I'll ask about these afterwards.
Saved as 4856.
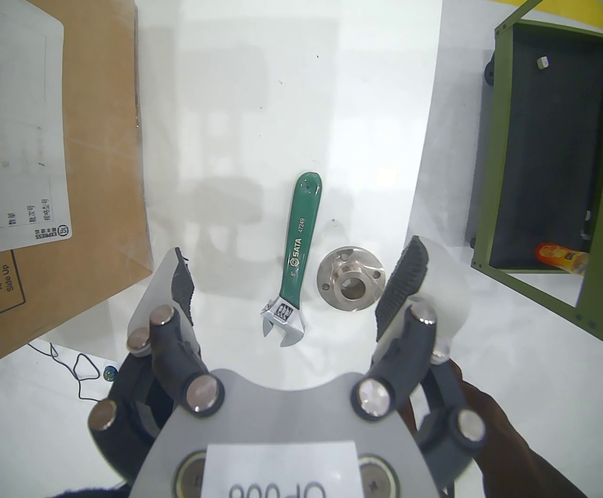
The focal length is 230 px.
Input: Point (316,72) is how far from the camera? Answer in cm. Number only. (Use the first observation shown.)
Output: 16.1
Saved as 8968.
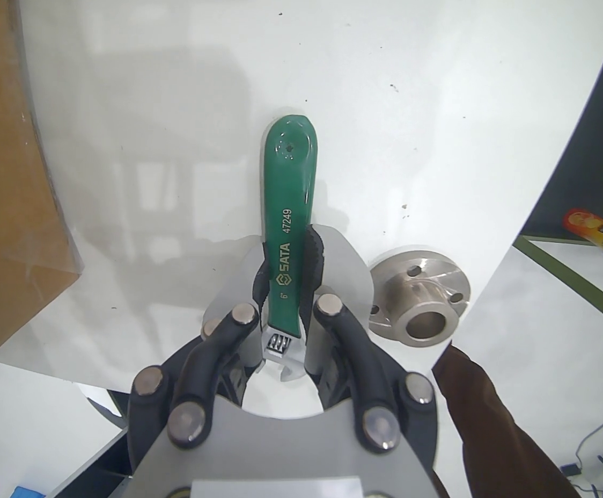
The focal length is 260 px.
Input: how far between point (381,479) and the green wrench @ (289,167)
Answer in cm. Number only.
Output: 9.7
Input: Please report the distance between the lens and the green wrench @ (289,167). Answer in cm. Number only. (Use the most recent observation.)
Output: 10.2
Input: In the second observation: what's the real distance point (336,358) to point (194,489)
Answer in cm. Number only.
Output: 4.8
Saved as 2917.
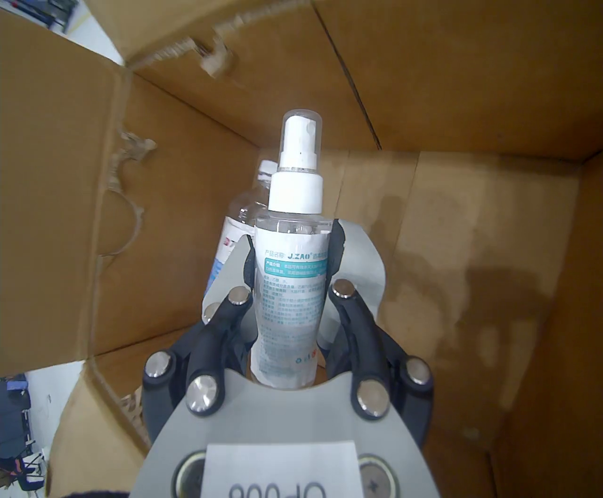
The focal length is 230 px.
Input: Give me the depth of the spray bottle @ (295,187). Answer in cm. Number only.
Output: 10.2
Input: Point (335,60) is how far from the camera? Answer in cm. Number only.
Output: 10.6
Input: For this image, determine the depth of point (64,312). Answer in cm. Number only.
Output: 15.5
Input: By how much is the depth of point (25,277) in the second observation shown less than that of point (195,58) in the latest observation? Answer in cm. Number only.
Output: 2.1
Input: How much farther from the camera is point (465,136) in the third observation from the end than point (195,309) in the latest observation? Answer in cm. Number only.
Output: 42.6
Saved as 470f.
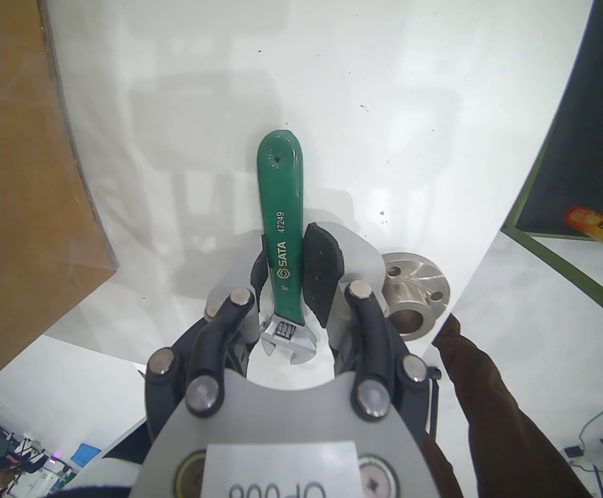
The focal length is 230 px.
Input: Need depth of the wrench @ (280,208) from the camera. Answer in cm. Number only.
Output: 10.7
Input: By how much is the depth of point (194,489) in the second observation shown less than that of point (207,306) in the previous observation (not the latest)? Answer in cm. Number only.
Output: 4.2
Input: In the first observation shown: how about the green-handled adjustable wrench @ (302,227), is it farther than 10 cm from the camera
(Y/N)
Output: Y.
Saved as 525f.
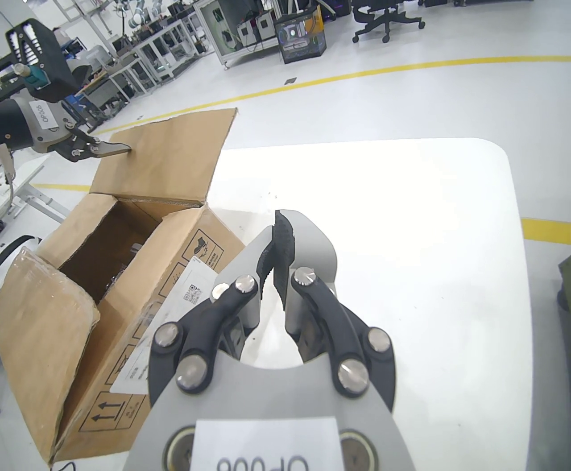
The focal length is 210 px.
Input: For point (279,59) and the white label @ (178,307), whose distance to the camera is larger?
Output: point (279,59)
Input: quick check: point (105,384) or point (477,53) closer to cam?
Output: point (105,384)
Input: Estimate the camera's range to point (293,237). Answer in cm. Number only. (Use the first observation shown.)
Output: 18.4
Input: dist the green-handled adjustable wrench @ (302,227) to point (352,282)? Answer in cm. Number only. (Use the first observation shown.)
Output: 5.7
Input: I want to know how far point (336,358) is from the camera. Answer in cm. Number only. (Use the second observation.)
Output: 8.1
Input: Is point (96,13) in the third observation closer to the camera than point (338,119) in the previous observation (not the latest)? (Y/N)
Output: N.
